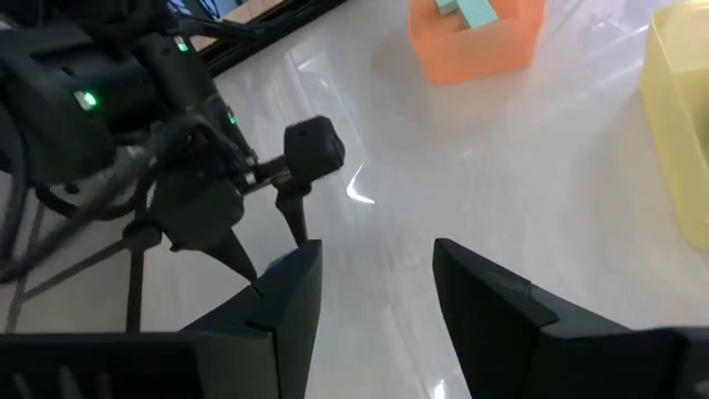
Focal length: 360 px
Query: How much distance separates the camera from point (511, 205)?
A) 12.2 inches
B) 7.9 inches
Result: A) 12.2 inches
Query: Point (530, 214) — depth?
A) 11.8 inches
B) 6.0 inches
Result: A) 11.8 inches
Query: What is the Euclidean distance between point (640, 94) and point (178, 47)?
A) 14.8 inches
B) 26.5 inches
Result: A) 14.8 inches
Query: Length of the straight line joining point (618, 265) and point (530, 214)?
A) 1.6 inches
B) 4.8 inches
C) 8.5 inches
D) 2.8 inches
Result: D) 2.8 inches
